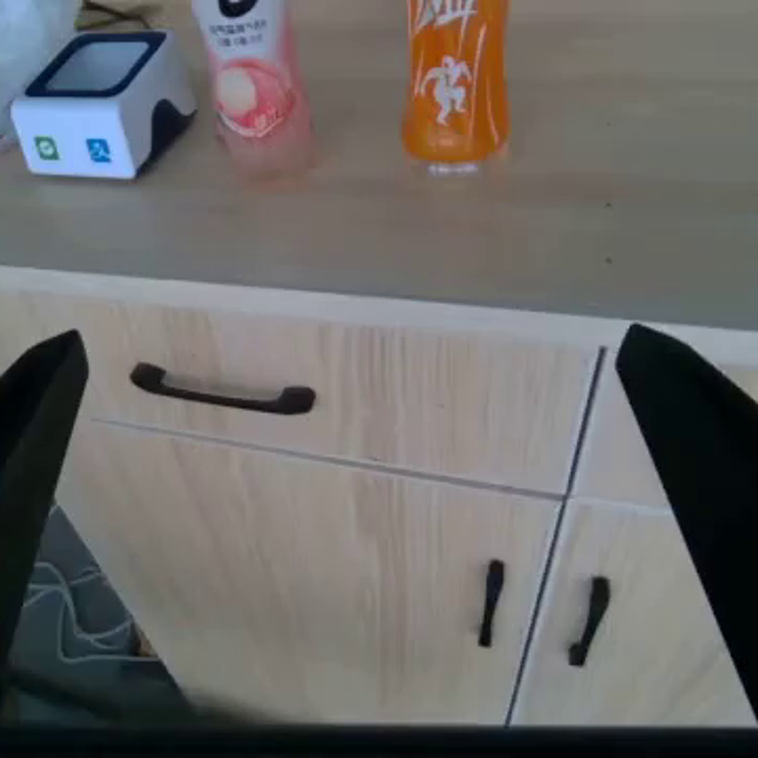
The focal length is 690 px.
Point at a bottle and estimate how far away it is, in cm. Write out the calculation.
Position in the image: (264, 125)
Edges: (213, 93), (299, 75)
Size in pixels = sqrt((299 - 213)^2 + (93 - 75)^2) = 88 px
Real size ≈ 5.5 cm
Depth = focal length * real size / size in pixels = 690 * 5.5 / 88 = 43.1 cm
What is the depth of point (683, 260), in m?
0.37
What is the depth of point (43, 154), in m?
0.51
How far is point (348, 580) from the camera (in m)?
0.66
